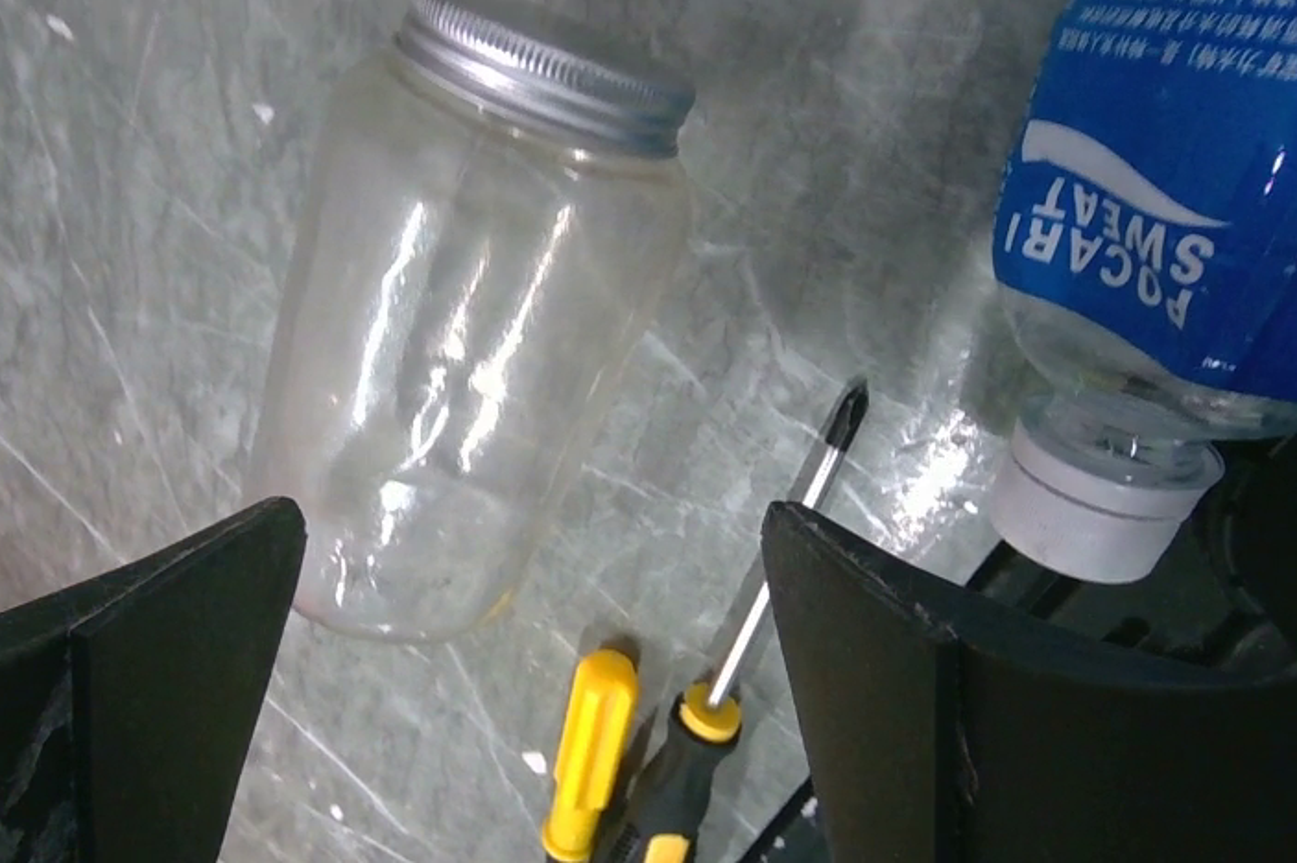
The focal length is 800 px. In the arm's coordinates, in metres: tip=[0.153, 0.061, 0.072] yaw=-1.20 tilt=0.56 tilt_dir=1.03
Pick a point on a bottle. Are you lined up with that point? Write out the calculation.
Bottle: pixel (1166, 190)
Going straight down, the gripper lands at: (634, 390)
Error right in the picture ≈ 0.088 m
Error up in the picture ≈ 0.063 m
Picture right, in the arm's axes = (cos(yaw), sin(yaw)) = (cos(-1.20), sin(-1.20)) = (0.362, -0.932)
Picture up, in the arm's axes = (-sin(yaw), cos(yaw)) = (0.932, 0.362)
Move = error right × picture right + error up × picture up = 0.088 × (0.362, -0.932) + 0.063 × (0.932, 0.362) = (0.091, -0.059) m
New position = tip + move = (0.153, 0.061) + (0.091, -0.059) = (0.244, 0.002) m
Length of the move = √(0.091² + (-0.059)²) = 0.108 m
Lined up (within 0.02 m)? 0.108 ≥ 0.02, so no
